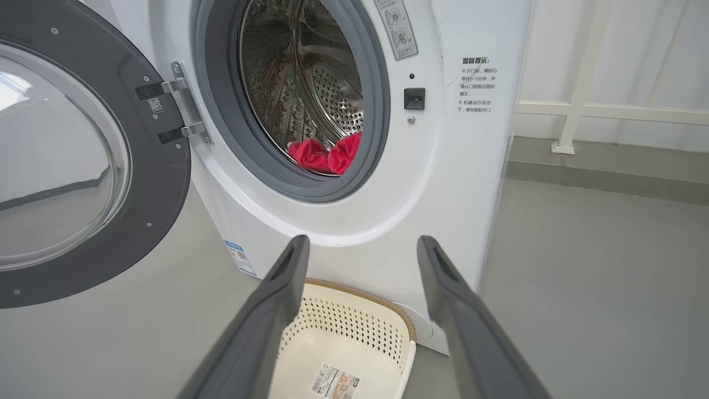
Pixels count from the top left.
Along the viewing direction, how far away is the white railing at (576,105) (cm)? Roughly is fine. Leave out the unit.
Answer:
86
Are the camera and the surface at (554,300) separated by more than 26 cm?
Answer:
Yes
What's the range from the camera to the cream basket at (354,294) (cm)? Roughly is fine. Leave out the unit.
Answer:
50
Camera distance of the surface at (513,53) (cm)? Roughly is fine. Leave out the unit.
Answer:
22
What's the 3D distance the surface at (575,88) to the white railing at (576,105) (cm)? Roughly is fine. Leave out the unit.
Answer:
6
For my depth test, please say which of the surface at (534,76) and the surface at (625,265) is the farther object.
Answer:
surface at (534,76)
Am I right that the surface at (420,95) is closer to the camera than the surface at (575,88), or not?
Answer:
Yes
